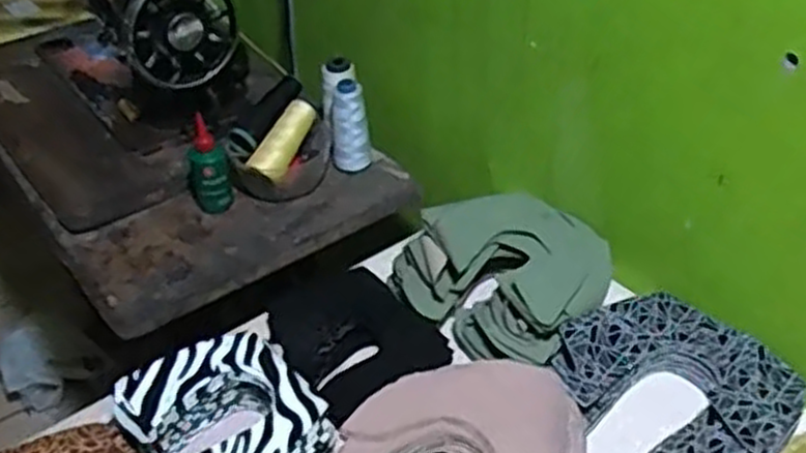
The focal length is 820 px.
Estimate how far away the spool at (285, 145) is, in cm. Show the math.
Edge pixels: (310, 104), (260, 174)
Real size ≈ 10.2 cm
Apparent size = √((310 − 260)² + (174 − 104)²) = 86 px
Depth = focal length × real size / apparent size = 820 × 10.2 / 86 = 97.3 cm
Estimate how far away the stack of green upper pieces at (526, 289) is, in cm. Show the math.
Edge pixels: (424, 218), (560, 336)
Real size ≈ 17.3 cm
Apparent size = √((560 − 424)² + (336 − 218)²) = 180 px
Depth = focal length × real size / apparent size = 820 × 17.3 / 180 = 78.8 cm
